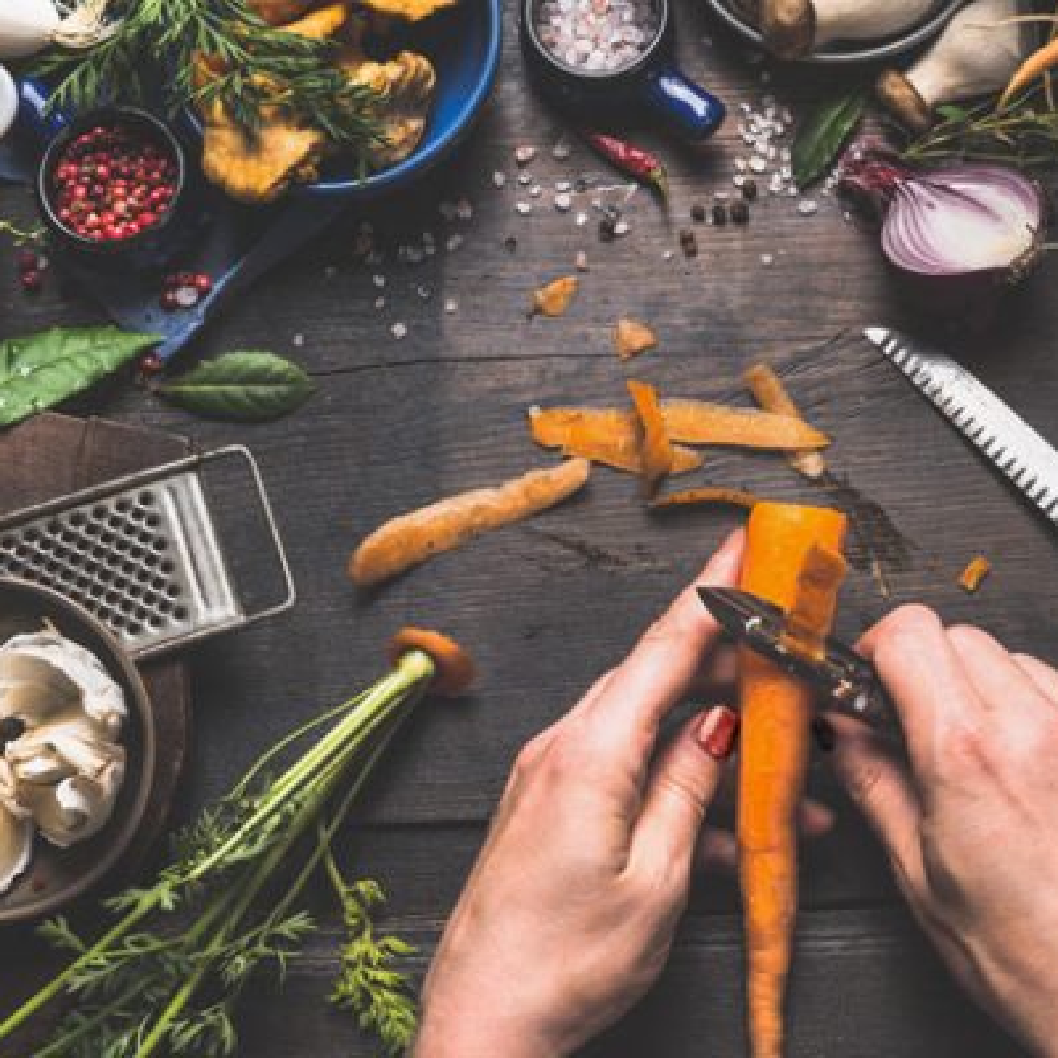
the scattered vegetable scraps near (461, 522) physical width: 2 cm
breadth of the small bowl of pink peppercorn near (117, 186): 6 cm
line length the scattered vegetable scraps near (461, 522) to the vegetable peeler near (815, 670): 16 cm
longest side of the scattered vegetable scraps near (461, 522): 10 cm
